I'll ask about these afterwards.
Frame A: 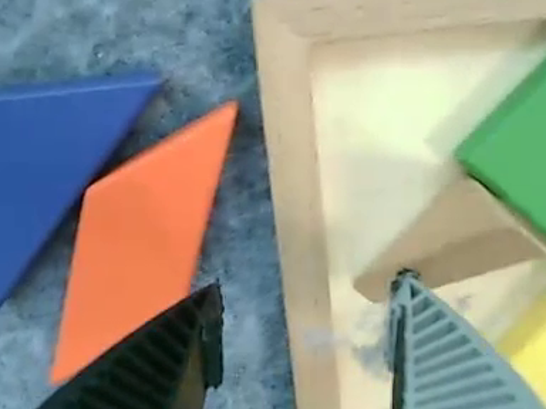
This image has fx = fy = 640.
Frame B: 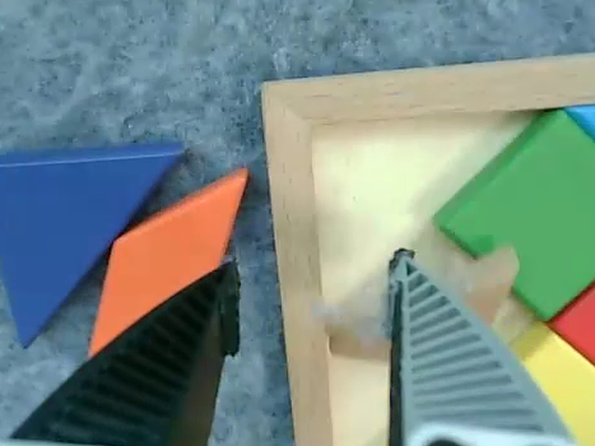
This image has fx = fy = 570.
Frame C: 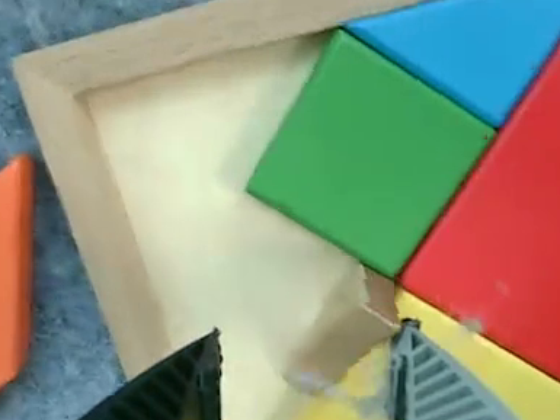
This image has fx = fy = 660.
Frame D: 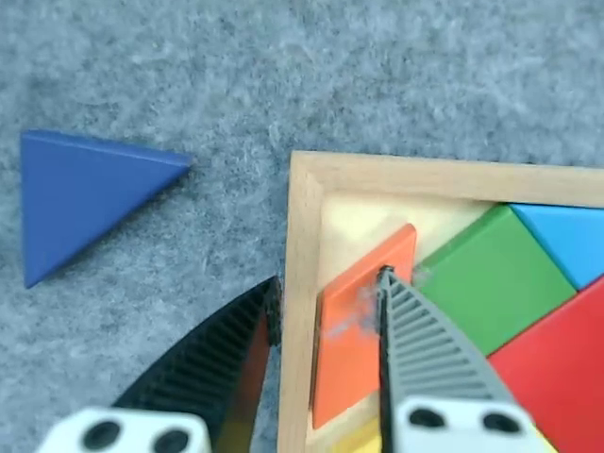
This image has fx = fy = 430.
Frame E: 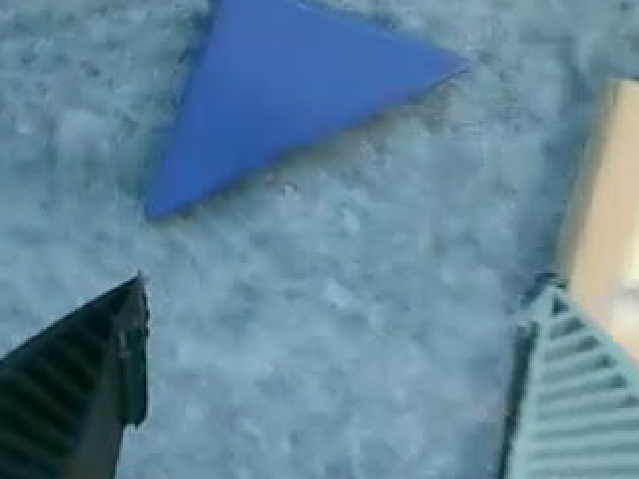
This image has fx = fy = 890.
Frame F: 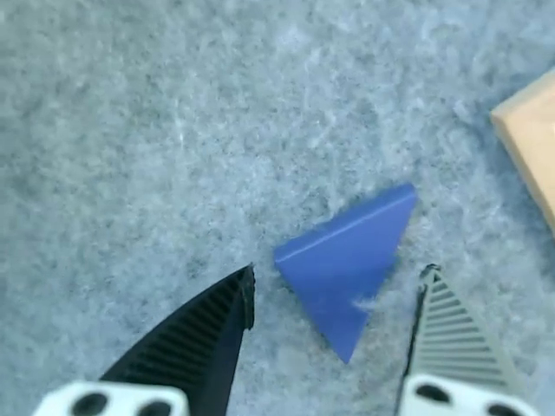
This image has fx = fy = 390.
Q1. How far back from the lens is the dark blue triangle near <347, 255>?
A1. Roughly 116 millimetres.

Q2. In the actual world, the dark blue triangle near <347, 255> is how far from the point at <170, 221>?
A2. Around 56 millimetres, point to point.

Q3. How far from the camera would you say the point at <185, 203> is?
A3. 121 millimetres or so.

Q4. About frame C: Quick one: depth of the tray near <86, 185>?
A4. The camera is 133 millimetres from the tray near <86, 185>.

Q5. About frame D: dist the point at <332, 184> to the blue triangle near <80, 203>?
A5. Looks like 70 millimetres.

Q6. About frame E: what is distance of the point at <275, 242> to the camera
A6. I'd estimate 172 millimetres.

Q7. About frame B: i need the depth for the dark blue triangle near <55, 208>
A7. It's about 126 millimetres away.

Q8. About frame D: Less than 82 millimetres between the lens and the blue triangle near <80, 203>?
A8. nope

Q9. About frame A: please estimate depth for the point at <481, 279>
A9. I'd say 137 millimetres.

